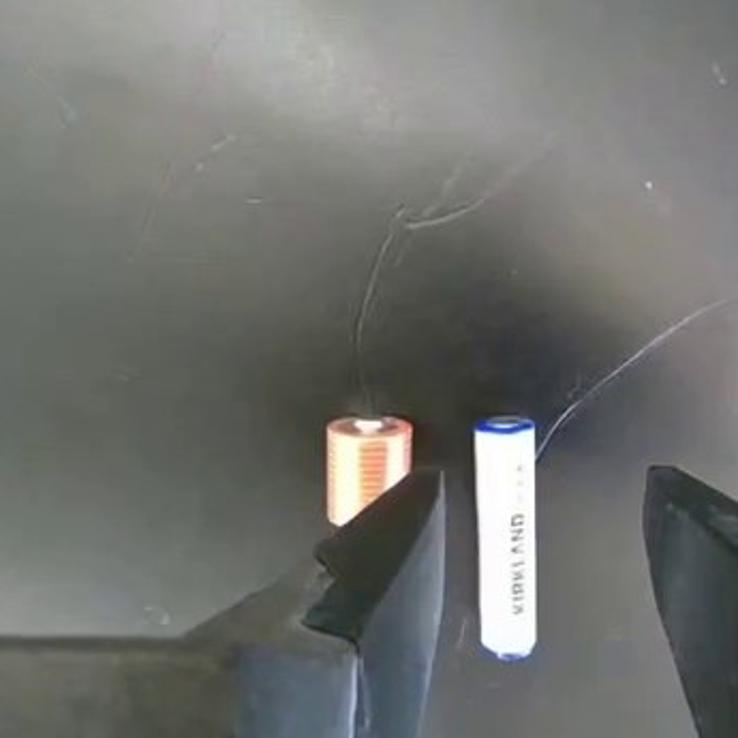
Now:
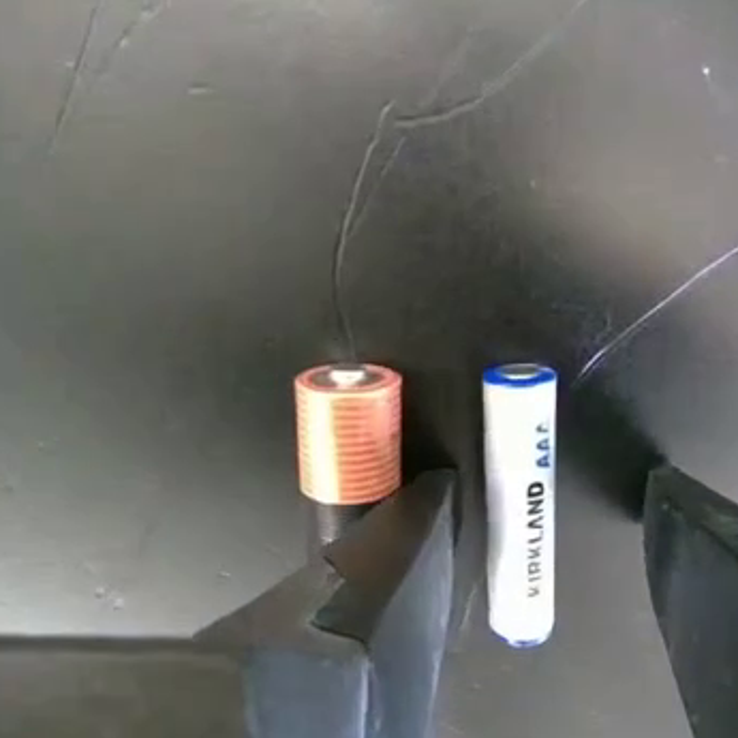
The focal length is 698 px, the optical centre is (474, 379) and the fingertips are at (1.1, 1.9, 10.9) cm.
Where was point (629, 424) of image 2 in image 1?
[600, 462]
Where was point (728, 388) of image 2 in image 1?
[678, 432]
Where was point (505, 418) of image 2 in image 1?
[491, 459]
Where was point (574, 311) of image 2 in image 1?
[550, 373]
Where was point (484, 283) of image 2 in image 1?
[478, 350]
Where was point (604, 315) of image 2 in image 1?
[574, 376]
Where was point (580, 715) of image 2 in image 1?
[562, 723]
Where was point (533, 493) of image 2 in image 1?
[515, 523]
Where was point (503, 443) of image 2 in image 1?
[490, 481]
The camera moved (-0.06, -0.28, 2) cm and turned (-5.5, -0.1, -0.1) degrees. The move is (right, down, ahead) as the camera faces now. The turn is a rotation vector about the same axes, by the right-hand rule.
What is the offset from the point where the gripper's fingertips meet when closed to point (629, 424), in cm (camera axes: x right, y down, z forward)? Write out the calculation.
Same point in image 1: (600, 462)
Lens distortion: small
Corrected for the turn = (600, 462) rotated by (5.5, 0.1, 0.1) degrees = (600, 395)
Shift in x = 600 - 629 = -29 px
Pixels from centre = 600 - 474 = 126 px
Depth = (focal length * move right - pixels from centre * move ahead) / shift = (698 * (-0.06) - 126 * 2) / (-29) = (-41.88 - 252) / (-29) = -293.88 / (-29) = 10.1 cm
Right of the camera = (x - centre x) * depth / focal length = (629 - 474) * 10.1 / 698 = 2.2 cm
Down from the camera = (y - centre y) * depth / focal length = (424 - 379) * 10.1 / 698 = 0.7 cm
Offset = (right, down, depth) - fingertips = (2.2, 0.7, 10.1) - (1.1, 1.9, 10.9) = (1.1, -1.2, -0.8) cm
If I closed now, would that point be between the fingertips? maybe
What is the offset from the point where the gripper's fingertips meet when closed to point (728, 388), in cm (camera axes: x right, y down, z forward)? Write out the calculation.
Same point in image 1: (678, 432)
Lens distortion: small
Corrected for the turn = (678, 432) rotated by (5.5, 0.1, 0.1) degrees = (679, 365)
Shift in x = 679 - 728 = -49 px
Pixels from centre = 679 - 474 = 205 px
Depth = (focal length * move right - pixels from centre * move ahead) / shift = (698 * (-0.06) - 205 * 2) / (-49) = (-41.88 - 410) / (-49) = -451.88 / (-49) = 9.2 cm
Right of the camera = (x - centre x) * depth / focal length = (728 - 474) * 9.2 / 698 = 3.3 cm
Down from the camera = (y - centre y) * depth / focal length = (388 - 379) * 9.2 / 698 = 0.1 cm
Offset = (right, down, depth) - fingertips = (3.3, 0.1, 9.2) - (1.1, 1.9, 10.9) = (2.2, -1.8, -1.7) cm
If I closed now, would that point be between the fingertips? no
